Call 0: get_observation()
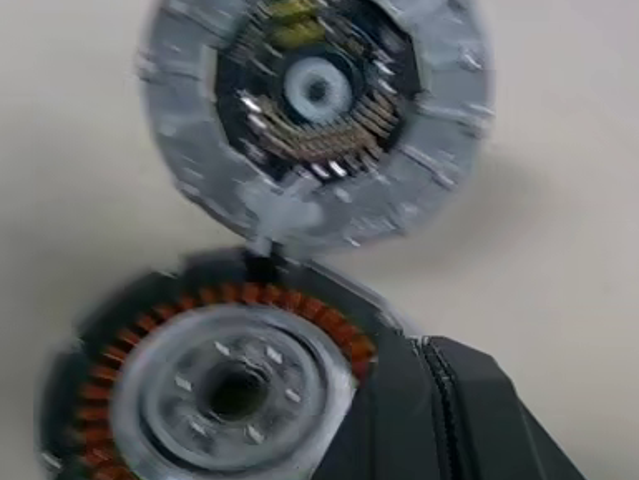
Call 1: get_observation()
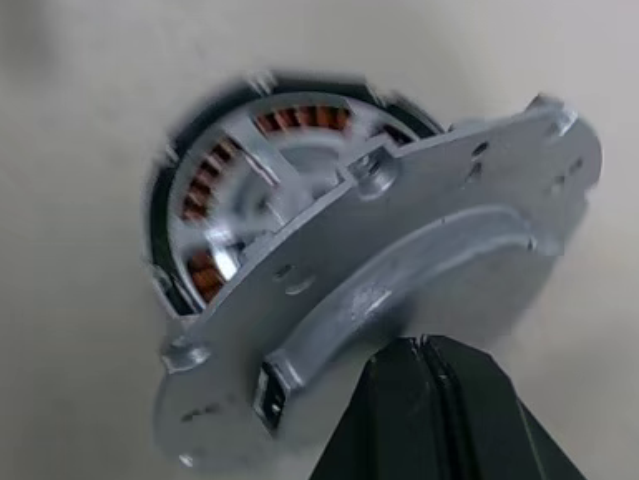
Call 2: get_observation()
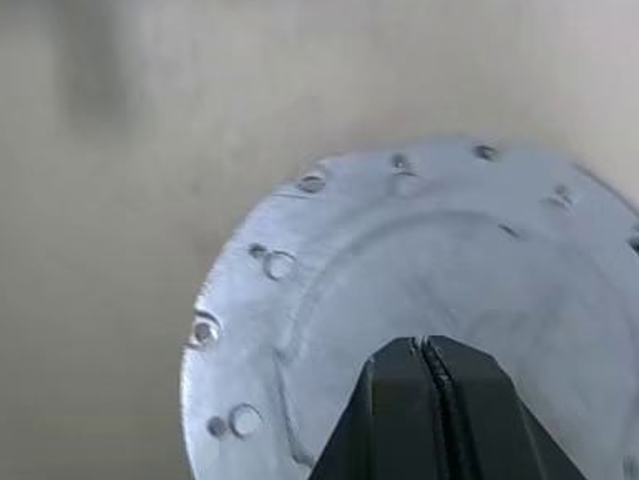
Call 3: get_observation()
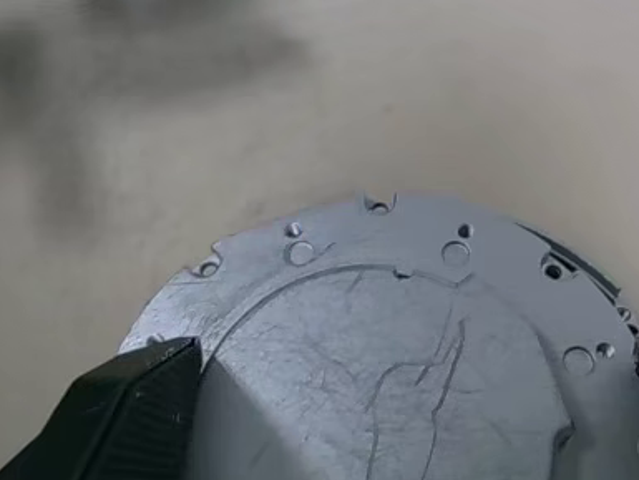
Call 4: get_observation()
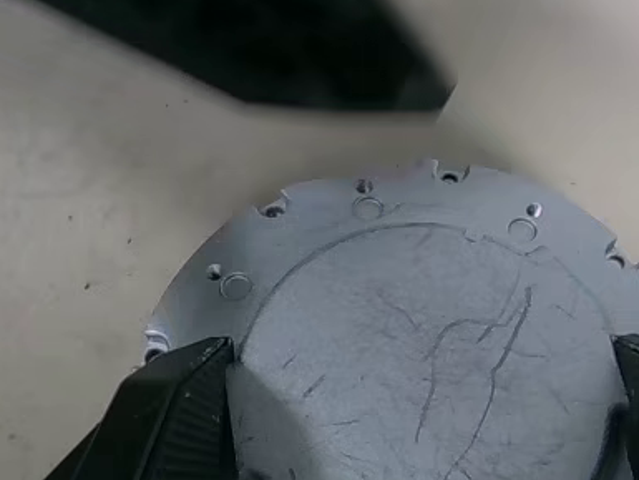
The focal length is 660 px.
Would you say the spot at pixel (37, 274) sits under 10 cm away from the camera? No
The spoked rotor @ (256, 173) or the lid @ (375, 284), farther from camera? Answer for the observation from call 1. spoked rotor
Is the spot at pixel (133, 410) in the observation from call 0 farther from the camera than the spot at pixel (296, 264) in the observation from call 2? Yes
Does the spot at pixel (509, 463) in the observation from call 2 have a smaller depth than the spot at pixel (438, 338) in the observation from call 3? Yes
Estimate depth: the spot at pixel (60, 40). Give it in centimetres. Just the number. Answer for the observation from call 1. 21.4
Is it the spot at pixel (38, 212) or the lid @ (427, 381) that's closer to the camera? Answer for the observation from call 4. lid @ (427, 381)
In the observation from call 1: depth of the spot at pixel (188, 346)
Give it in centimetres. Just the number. 9.1
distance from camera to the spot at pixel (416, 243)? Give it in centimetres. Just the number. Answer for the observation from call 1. 9.7
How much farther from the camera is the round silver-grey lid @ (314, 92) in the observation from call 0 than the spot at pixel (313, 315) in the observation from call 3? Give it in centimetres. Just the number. 8.0
